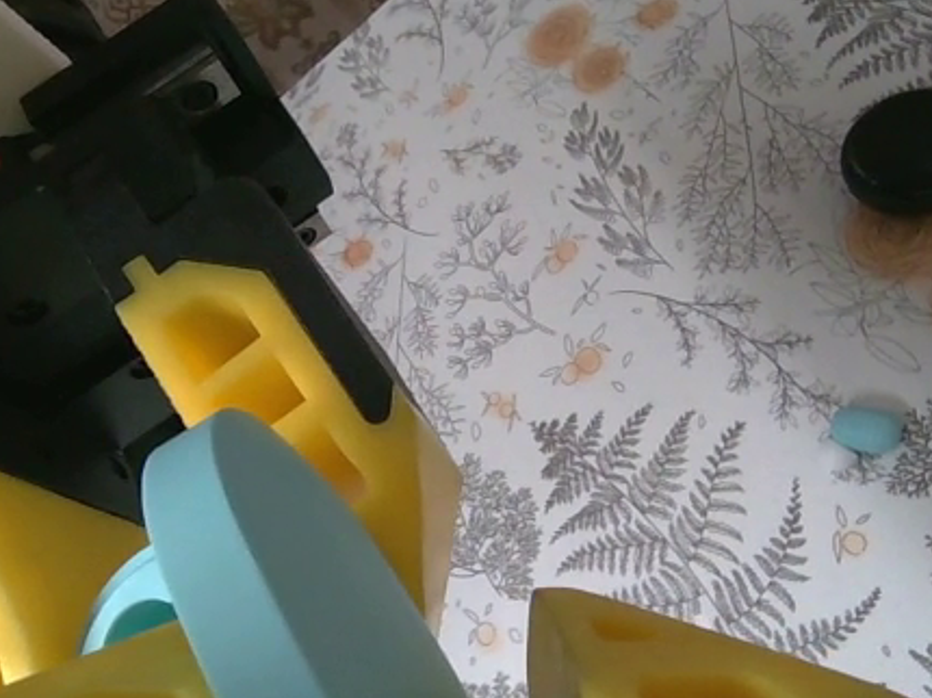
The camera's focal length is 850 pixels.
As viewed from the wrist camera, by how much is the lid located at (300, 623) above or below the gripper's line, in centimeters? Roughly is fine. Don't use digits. two centimetres up
